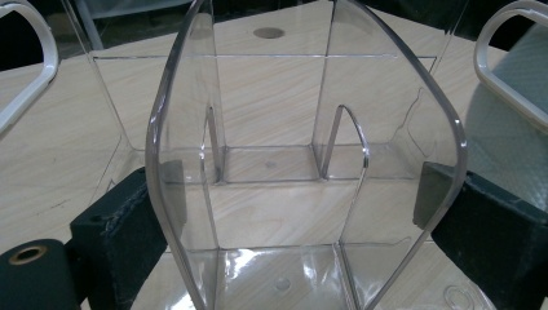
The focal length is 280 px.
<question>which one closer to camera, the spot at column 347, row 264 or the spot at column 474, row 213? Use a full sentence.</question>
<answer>When the spot at column 347, row 264 and the spot at column 474, row 213 are compared by distance to the camera, the closer is the spot at column 474, row 213.</answer>
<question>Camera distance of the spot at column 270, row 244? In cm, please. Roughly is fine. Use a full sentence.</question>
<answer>In this image, the depth of the spot at column 270, row 244 is roughly 19 centimetres.</answer>
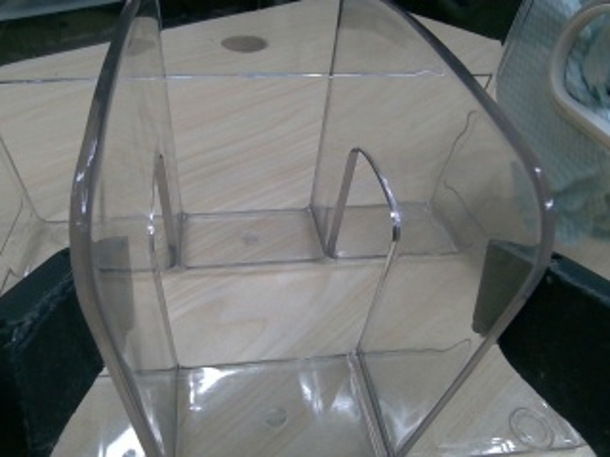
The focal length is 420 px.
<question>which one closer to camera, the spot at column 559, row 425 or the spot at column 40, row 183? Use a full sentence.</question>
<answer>When the spot at column 559, row 425 and the spot at column 40, row 183 are compared by distance to the camera, the closer is the spot at column 559, row 425.</answer>
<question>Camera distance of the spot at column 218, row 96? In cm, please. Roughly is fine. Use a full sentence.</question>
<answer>In this image, the depth of the spot at column 218, row 96 is roughly 35 centimetres.</answer>
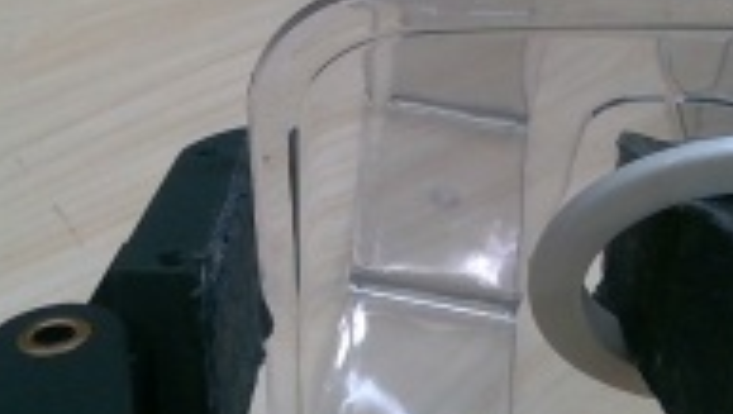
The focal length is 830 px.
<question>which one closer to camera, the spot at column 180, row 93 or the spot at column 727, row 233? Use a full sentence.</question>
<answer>When the spot at column 180, row 93 and the spot at column 727, row 233 are compared by distance to the camera, the closer is the spot at column 727, row 233.</answer>
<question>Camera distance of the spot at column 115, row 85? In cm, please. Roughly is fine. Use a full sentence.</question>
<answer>In this image, the depth of the spot at column 115, row 85 is roughly 29 centimetres.</answer>
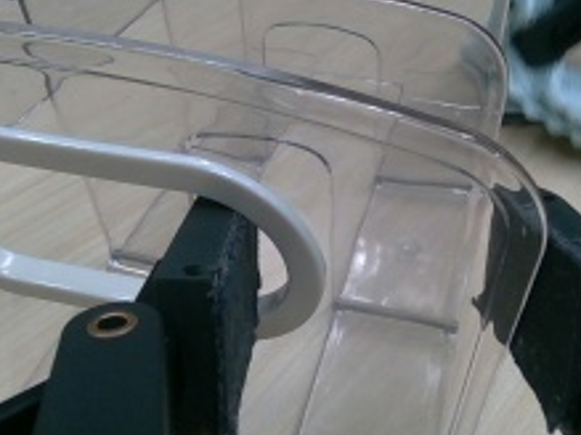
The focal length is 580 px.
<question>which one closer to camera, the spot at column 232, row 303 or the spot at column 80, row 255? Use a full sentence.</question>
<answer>When the spot at column 232, row 303 and the spot at column 80, row 255 are compared by distance to the camera, the closer is the spot at column 232, row 303.</answer>
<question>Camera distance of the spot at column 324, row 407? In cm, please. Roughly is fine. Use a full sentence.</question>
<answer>In this image, the depth of the spot at column 324, row 407 is roughly 20 centimetres.</answer>
